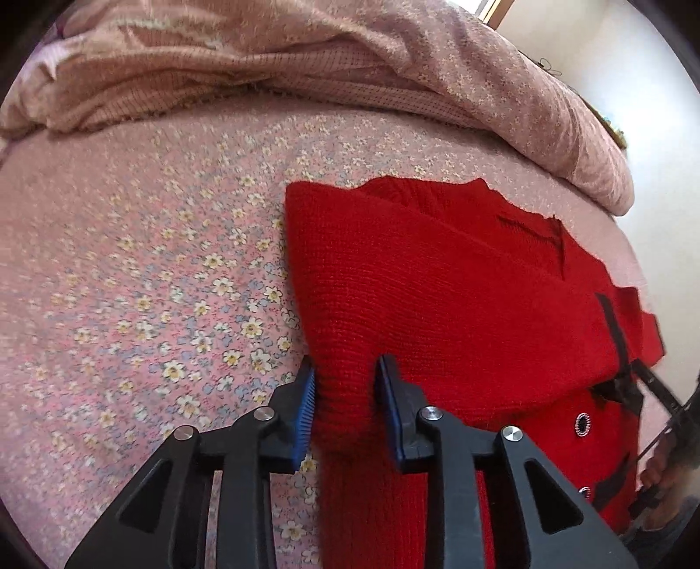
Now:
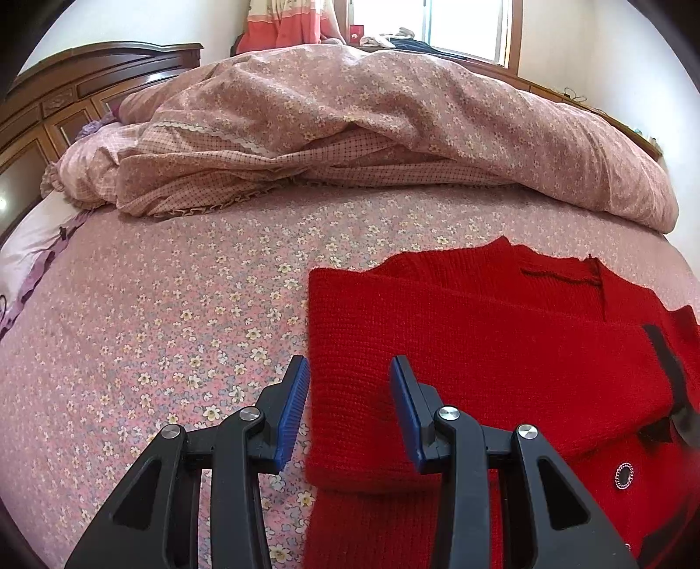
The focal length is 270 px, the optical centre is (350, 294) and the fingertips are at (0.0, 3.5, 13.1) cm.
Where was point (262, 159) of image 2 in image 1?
[229, 57]
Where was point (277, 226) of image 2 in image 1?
[237, 133]
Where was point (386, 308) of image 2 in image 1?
[384, 233]
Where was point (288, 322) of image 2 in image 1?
[256, 246]
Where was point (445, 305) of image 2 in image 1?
[441, 238]
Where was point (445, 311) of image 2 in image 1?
[438, 244]
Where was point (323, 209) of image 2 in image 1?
[292, 118]
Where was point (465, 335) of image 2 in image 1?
[459, 273]
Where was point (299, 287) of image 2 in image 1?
[267, 204]
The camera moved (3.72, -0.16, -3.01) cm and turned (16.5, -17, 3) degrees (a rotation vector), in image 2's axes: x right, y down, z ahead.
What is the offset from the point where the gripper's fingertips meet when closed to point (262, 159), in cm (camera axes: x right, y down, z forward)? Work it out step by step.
In image 1: (229, 57)
Lens distortion: too large to triangulate
Depth by eye: about 26.1 cm
Right of the camera: about -9.8 cm
Down from the camera: about -15.0 cm
From the fingertips = (right, down, depth) - fingertips = (-9.8, -15.0, 26.1) - (0.0, 3.5, 13.1) = (-9.8, -18.5, 13.0) cm
Between the fingers? no
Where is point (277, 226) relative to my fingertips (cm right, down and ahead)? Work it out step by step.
In image 1: (237, 133)
Lens distortion: too large to triangulate
Depth by eye: about 26.7 cm
Right of the camera: about -7.6 cm
Down from the camera: about -7.0 cm
From the fingertips = (right, down, depth) - fingertips = (-7.6, -7.0, 26.7) - (0.0, 3.5, 13.1) = (-7.6, -10.5, 13.6) cm
Between the fingers? no
